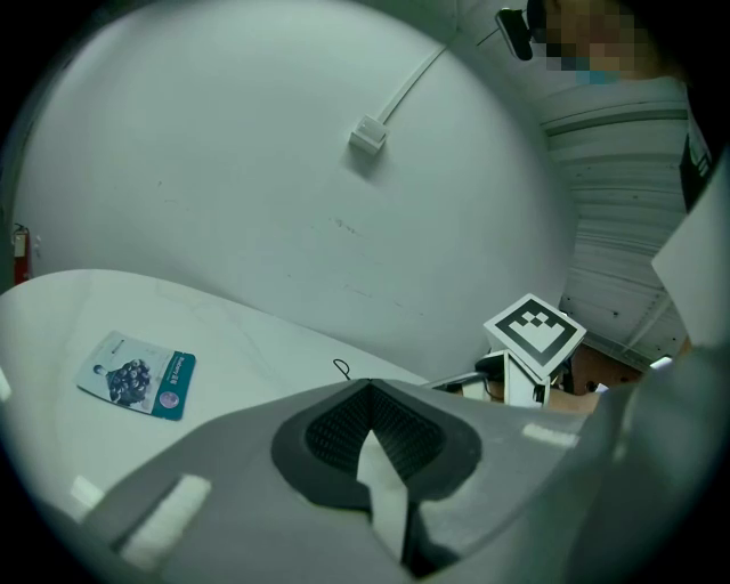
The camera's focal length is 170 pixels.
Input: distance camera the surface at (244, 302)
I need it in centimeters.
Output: Estimated at 42.0cm.
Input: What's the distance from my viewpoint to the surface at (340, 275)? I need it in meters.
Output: Maybe 0.481m.
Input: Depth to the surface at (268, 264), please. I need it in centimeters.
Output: Maybe 41.7cm.
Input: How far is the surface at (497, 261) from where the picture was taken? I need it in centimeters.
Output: Looks like 66.1cm.
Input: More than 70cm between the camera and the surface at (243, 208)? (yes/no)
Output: No
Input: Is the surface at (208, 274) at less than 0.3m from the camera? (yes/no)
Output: No
